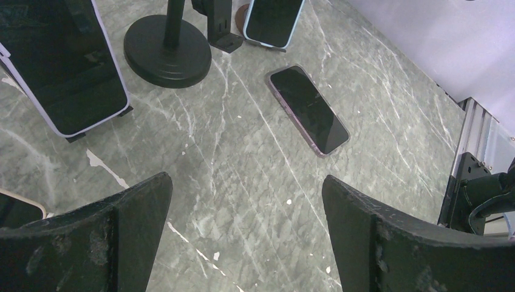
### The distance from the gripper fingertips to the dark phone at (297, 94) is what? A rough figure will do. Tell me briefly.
Straight-line range from the fingertips to the dark phone at (297, 94): 28 cm.

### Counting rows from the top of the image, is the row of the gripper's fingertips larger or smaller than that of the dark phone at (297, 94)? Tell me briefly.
The row number is larger for the gripper's fingertips.

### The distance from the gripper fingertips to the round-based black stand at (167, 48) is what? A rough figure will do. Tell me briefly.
Straight-line range from the fingertips to the round-based black stand at (167, 48): 26 cm.

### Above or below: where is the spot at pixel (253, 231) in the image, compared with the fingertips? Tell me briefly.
The spot at pixel (253, 231) appears below the fingertips in the image.

